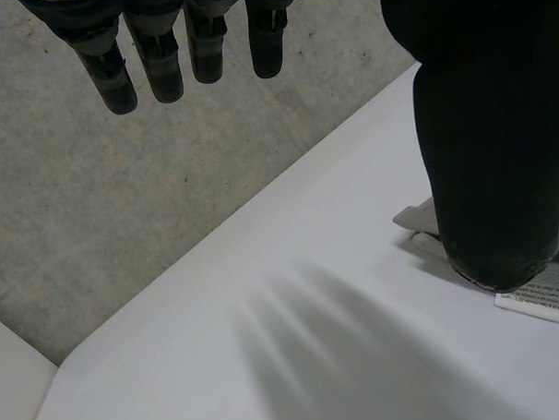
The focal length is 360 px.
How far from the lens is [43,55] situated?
20.95 inches

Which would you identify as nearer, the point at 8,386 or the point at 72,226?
the point at 8,386

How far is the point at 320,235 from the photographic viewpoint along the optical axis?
0.367m

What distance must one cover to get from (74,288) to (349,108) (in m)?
0.588

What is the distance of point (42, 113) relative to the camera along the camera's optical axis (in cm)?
54.1

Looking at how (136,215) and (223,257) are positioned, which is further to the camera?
(136,215)

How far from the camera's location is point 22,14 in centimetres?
51.9

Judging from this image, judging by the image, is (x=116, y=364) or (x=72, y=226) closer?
(x=116, y=364)

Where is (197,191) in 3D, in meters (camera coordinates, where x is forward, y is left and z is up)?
(0.635, 0.143, 0.032)

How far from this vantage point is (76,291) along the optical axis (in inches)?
23.23

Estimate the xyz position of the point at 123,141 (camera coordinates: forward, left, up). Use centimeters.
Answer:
(58.4, 25.2, 11.0)

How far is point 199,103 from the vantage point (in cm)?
61.6

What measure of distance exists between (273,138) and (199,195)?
17.0 cm

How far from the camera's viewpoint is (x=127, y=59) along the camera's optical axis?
1.871 ft

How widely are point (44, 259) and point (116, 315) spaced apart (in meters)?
0.142

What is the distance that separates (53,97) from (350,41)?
0.524 meters

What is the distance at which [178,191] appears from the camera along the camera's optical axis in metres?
0.624
